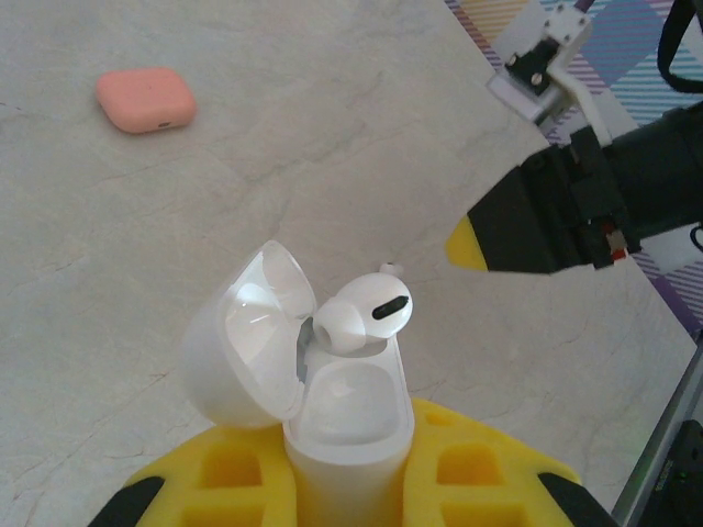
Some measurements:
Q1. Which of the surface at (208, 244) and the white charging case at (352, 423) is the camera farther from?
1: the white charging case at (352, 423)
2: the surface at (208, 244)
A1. 2

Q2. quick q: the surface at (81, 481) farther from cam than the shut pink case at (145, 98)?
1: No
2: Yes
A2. 1

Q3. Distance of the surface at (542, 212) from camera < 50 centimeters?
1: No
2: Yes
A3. 2

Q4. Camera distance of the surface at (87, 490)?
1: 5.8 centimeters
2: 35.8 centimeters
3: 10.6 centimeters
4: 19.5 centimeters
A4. 4

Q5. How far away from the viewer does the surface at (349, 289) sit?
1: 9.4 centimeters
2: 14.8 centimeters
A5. 1

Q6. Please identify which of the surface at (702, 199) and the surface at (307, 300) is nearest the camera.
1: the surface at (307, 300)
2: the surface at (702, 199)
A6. 1

